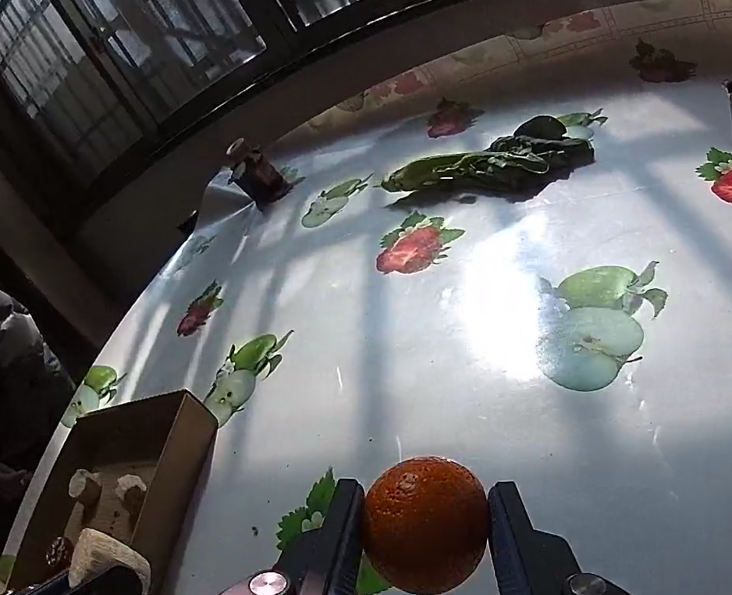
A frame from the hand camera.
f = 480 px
distance from the surface at (72, 90) to the surface at (558, 162) (centimetres)? Roughly is fine. Reply in plain English.
Roughly 200 cm in a straight line.

What's the 3D distance the surface at (338, 585) to the surface at (720, 64) (centimetres)? Roughly is fine. Reply in plain English.
That's roughly 60 cm.

What's the difference between how far the surface at (72, 90) is and how far the surface at (639, 111) is from the camera (centimetres)? Roughly is fine. Reply in plain English.
It's 120 cm farther away.

camera to the surface at (20, 282) distance pls
(in centimetres) Roughly is fine. Reply in plain English.
The surface at (20, 282) sits about 157 cm away.

In terms of distance from the camera, does the surface at (85, 261) exceed the surface at (720, 64)? Yes or no?
Yes

How much is the distance from the surface at (85, 261) to the surface at (639, 111) (centimetres)? Roughly is fine. Reply in plain English.
It comes to 220 cm.

